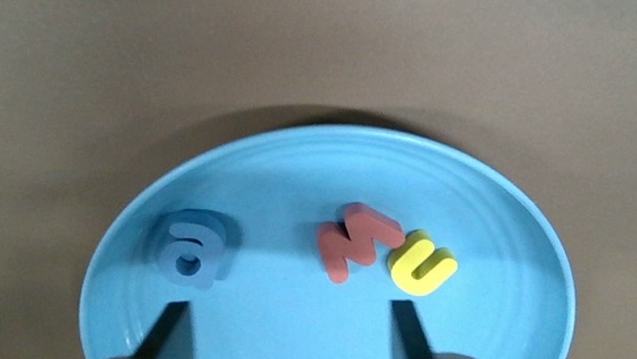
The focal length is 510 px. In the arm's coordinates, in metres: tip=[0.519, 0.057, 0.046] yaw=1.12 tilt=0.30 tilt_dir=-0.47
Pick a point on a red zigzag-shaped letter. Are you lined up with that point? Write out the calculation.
Red zigzag-shaped letter: at (355, 241)
Spot straight below the gripper: (297, 238)
Gap right in the image: about 0.023 m
Gap up in the image: about 0.003 m
Image right, in the arm's axes = (cos(yaw), sin(yaw)) = (cos(1.12), sin(1.12)) = (0.436, 0.900)
Image up, in the arm's axes = (-sin(yaw), cos(yaw)) = (-0.900, 0.436)
Move = gap right * image right + gap up * image up = 0.023 * (0.436, 0.900) + 0.003 * (-0.900, 0.436) = (0.007, 0.022) m
Goal = tip + move = (0.519, 0.057) + (0.007, 0.022) = (0.526, 0.079) m
Length of the move = sqrt(0.007^2 + 0.022^2) = 0.023 m
Lined up (within 0.02 m)? 0.023 >= 0.02, so no
